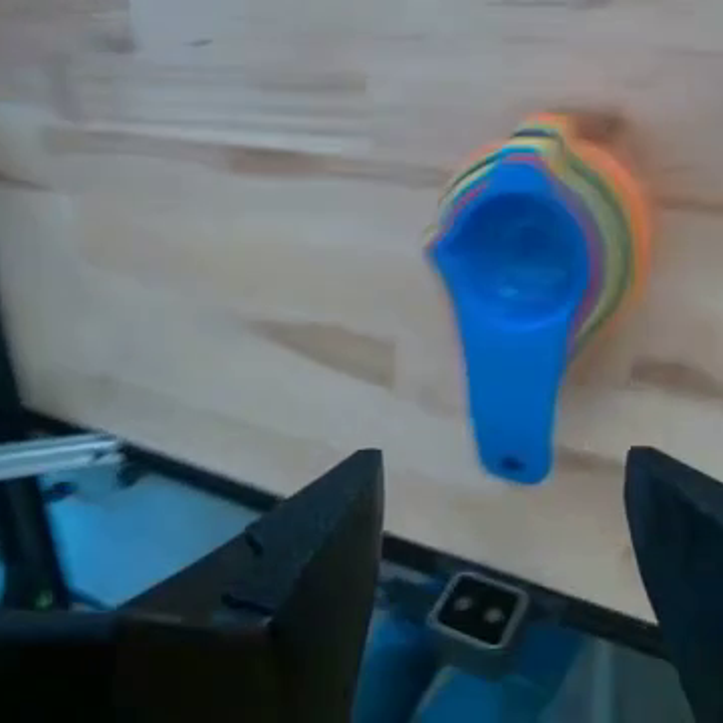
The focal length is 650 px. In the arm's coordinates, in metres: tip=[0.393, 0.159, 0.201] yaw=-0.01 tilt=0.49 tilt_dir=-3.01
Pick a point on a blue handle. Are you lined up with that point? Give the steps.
Blue handle: at (511, 258)
Spot straight below the gripper: (701, 230)
Error right in the image ≈ -0.058 m
Error up in the image ≈ -0.004 m
Image right, in the arm's axes = (cos(yaw), sin(yaw)) = (cos(-0.01), sin(-0.01)) = (1.000, -0.010)
Image up, in the arm's axes = (-sin(yaw), cos(yaw)) = (0.010, 1.000)
Move = error right · image right + error up · image up = -0.058 · (1.000, -0.010) + (-0.004) · (0.010, 1.000) = (-0.058, -0.003) m
Target = tip + move = (0.393, 0.159) + (-0.058, -0.003) = (0.335, 0.156) m
Length of the move = √((-0.058)² + (-0.003)²) = 0.058 m
Lined up (within 0.02 m)? 0.058 ≥ 0.02, so no
